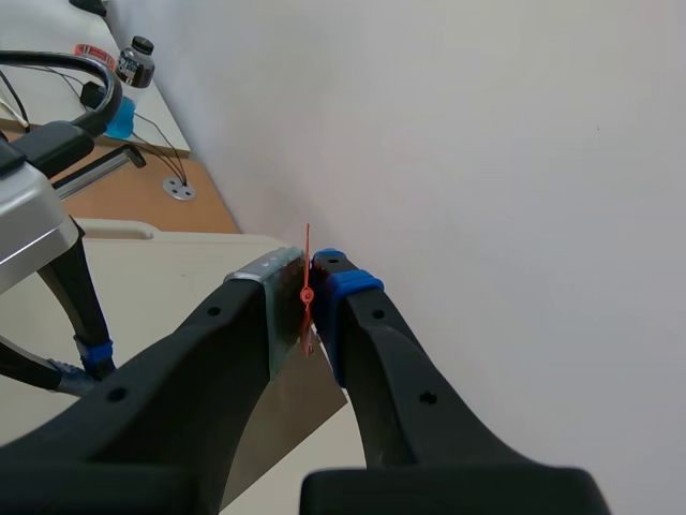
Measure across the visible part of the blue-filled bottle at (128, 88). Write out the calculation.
True span ≈ 22.4 cm
Edges: (115, 138), (143, 38)
Span in the image = √((143 - 115)² + (138 - 38)²) = 104 px
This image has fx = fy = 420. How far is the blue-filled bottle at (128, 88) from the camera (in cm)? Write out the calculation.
Distance = focal length × true span / span in the image = 420 × 22.4 / 104 = 90.5 cm
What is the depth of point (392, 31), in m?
0.660
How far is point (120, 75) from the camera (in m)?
0.841
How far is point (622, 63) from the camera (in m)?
0.466
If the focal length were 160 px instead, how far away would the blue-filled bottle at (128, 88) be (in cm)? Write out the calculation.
Distance = focal length × true span / span in the image = 160 × 22.4 / 104 = 34.5 cm
